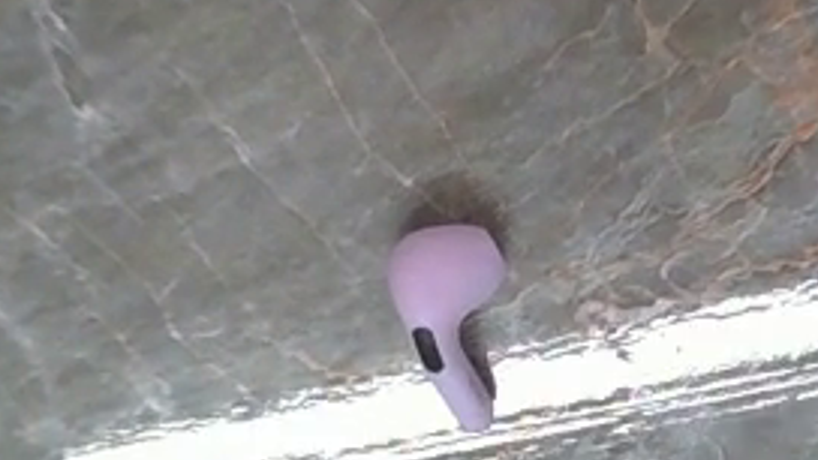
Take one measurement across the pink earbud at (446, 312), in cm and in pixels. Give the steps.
Real size ≈ 2.6 cm
Edge pixels: (446, 226), (446, 404)
Size in pixels = 404 − 226 = 178 px
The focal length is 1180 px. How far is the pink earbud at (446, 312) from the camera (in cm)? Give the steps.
Distance from the camera = focal length × real size / size in pixels = 1180 × 2.6 / 178 = 17.2 cm
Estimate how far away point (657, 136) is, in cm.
16.6
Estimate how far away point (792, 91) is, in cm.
16.3
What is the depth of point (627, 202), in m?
0.168
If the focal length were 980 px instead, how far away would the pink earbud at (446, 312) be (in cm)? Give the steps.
Distance from the camera = focal length × real size / size in pixels = 980 × 2.6 / 178 = 14.3 cm
